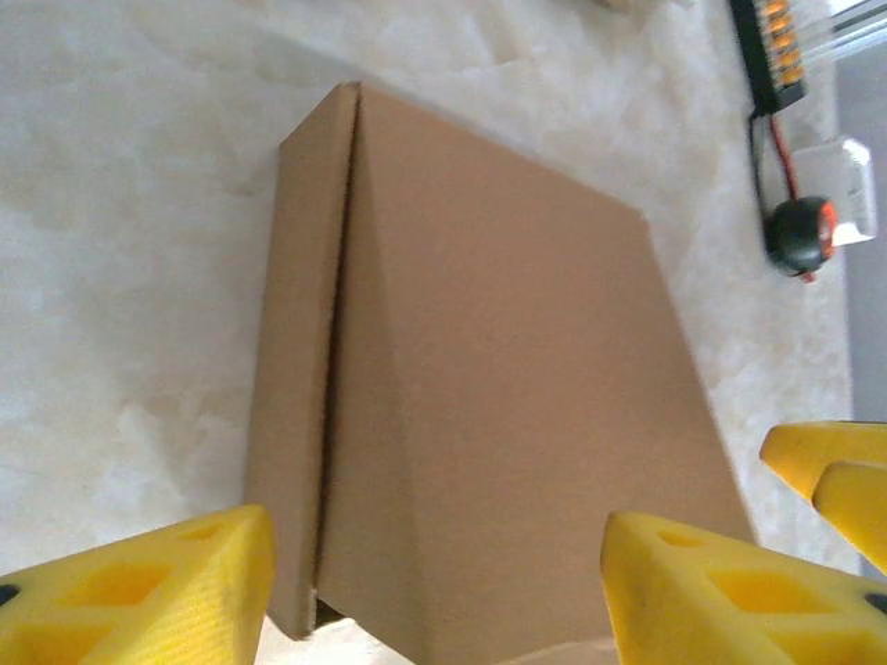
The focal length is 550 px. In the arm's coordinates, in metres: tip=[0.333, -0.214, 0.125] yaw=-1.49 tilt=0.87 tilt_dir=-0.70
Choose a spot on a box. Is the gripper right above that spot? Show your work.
Box: at (485, 388)
Where the gripper would land: (272, 486)
Gap right in the image ≈ 0.040 m
Gap up in the image ≈ 0.027 m
Image right, in the arm's axes = (cos(yaw), sin(yaw)) = (cos(-1.49), sin(-1.49)) = (0.081, -0.997)
Image up, in the arm's axes = (-sin(yaw), cos(yaw)) = (0.997, 0.081)
Move = gap right × image right + gap up × image up = 0.040 × (0.081, -0.997) + 0.027 × (0.997, 0.081) = (0.030, -0.038) m
Goal = tip + move = (0.333, -0.214) + (0.030, -0.038) = (0.363, -0.252) m
Distance to move = √(0.030² + (-0.038)²) = 0.048 m
Lined up (within 0.02 m)? 0.048 ≥ 0.02, so no
